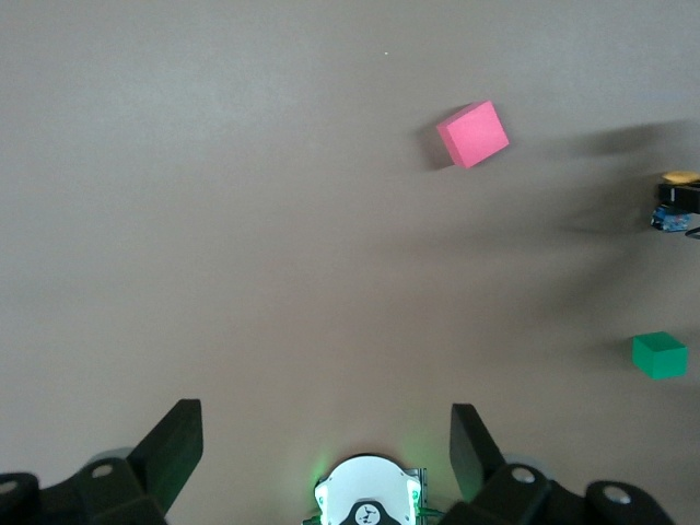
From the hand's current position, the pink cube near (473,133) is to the right.
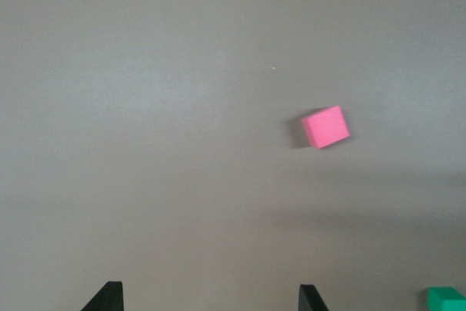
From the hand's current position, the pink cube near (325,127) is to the right.
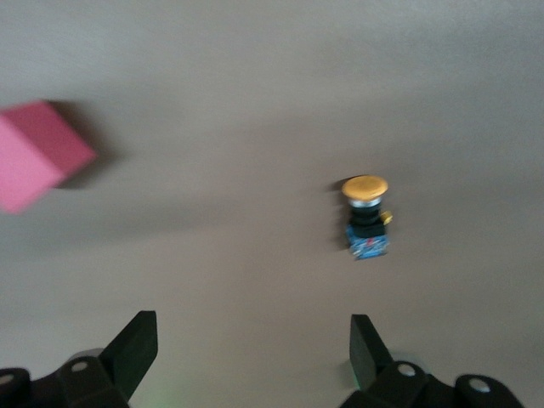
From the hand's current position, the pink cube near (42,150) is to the left.
